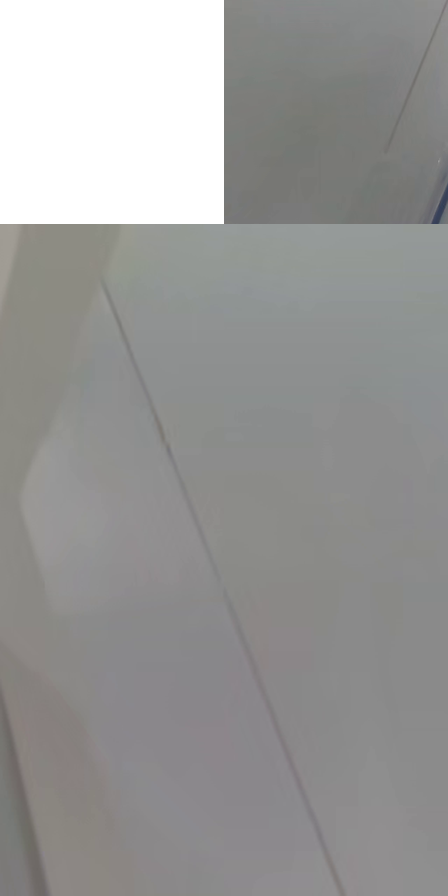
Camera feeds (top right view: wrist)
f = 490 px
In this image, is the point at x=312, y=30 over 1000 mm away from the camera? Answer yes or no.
No
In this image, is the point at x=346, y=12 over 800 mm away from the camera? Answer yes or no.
No
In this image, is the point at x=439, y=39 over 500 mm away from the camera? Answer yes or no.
Yes
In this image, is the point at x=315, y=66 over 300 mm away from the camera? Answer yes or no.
Yes
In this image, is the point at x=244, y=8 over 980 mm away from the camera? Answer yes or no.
No
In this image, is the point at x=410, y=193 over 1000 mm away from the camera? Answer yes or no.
No
